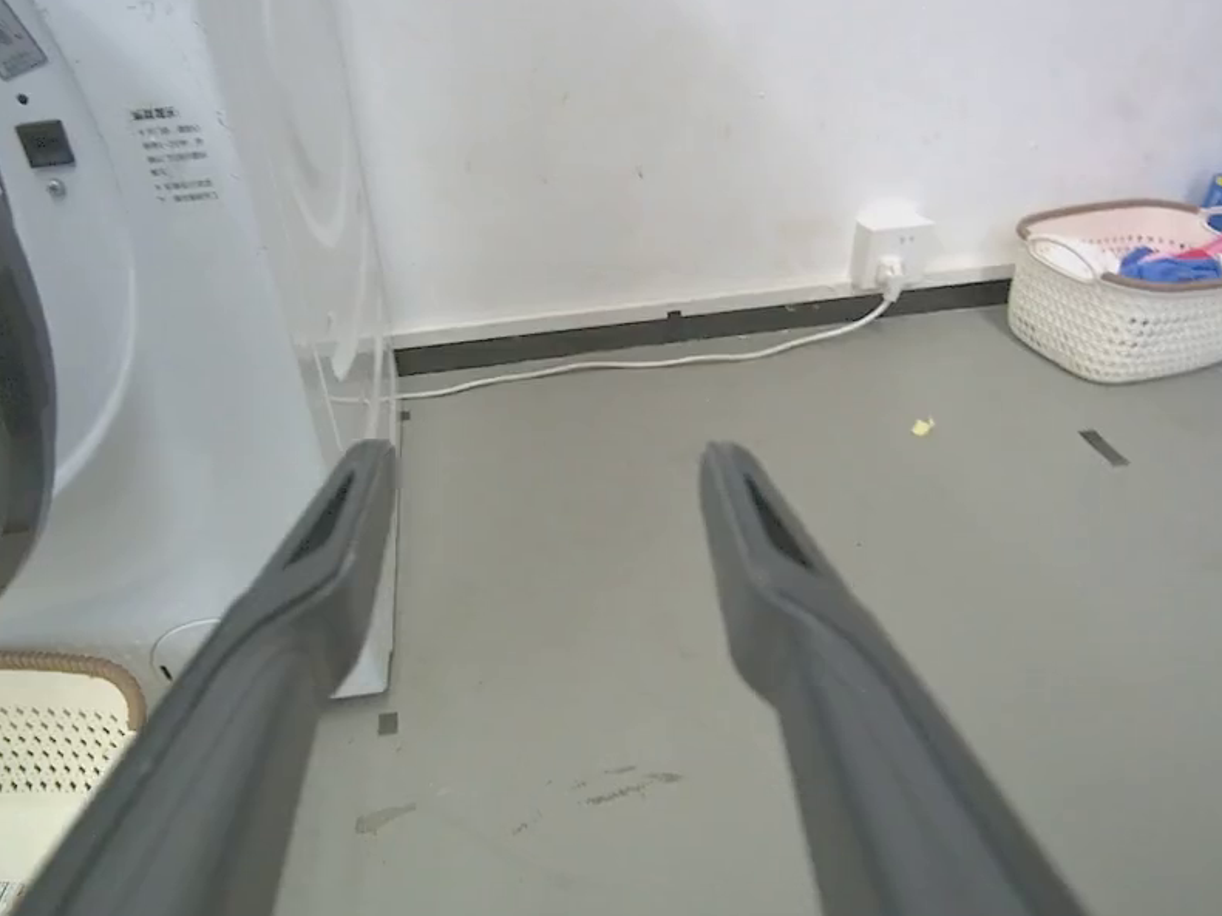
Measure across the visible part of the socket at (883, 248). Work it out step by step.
Real span ~ 11.9 cm
Edges: (853, 248), (935, 248)
Apparent span = 935 - 853 = 82 px
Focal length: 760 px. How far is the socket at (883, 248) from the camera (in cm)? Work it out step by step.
Distance from the camera = focal length * real span / apparent span = 760 * 11.9 / 82 = 110.3 cm
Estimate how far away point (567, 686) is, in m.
0.661
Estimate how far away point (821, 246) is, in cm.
105.3
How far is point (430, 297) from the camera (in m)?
1.029
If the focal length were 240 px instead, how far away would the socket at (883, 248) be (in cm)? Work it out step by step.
Distance from the camera = focal length * real span / apparent span = 240 * 11.9 / 82 = 34.8 cm
